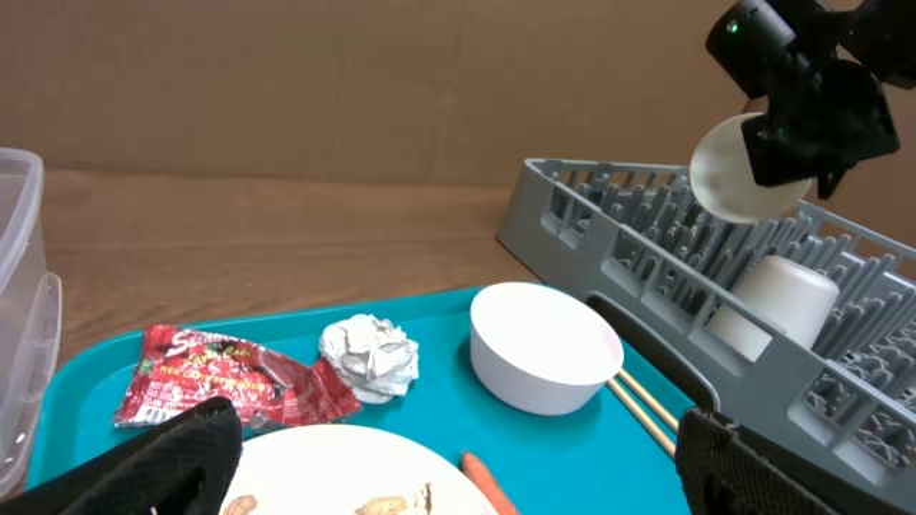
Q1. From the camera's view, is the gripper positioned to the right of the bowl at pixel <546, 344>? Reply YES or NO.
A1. NO

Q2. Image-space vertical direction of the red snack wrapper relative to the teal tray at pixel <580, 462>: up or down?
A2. up

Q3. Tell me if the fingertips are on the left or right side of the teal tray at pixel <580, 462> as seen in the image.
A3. left

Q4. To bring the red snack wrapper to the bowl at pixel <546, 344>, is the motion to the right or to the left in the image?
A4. right

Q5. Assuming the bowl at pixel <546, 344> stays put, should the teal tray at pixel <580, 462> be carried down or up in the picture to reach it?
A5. up

